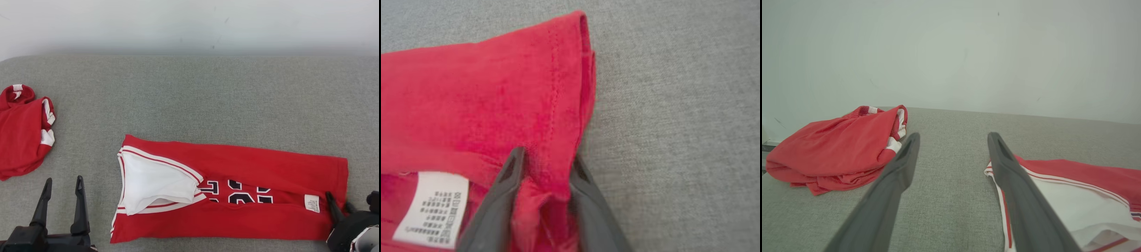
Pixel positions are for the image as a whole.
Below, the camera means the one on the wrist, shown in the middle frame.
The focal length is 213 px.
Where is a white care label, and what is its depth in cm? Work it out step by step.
Position in the image: (431, 209)
Endpoints: (423, 244), (443, 172)
Apparent size = √((443 − 423)² + (244 − 172)²) = 75 px
Real size ≈ 3.3 cm
Distance from the camera = focal length × real size ÷ apparent size = 213 × 3.3 ÷ 75 = 9.4 cm
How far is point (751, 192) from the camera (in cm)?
7.9
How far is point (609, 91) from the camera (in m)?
0.11
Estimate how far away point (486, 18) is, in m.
0.15
